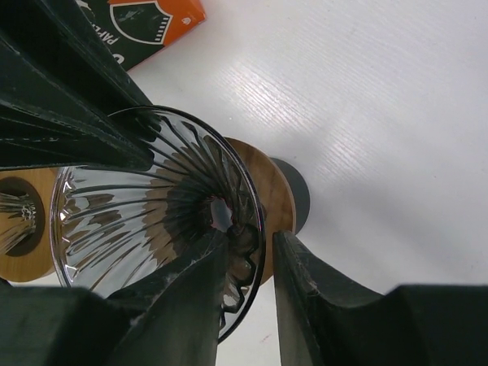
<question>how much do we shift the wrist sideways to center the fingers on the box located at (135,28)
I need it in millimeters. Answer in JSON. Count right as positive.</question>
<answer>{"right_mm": -117}</answer>
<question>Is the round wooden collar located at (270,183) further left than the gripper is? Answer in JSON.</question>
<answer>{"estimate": false}</answer>
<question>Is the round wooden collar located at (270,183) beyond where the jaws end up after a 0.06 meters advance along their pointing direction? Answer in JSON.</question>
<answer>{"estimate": false}</answer>
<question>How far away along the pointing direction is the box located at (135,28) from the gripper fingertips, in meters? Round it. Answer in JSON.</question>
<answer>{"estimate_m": 0.24}</answer>
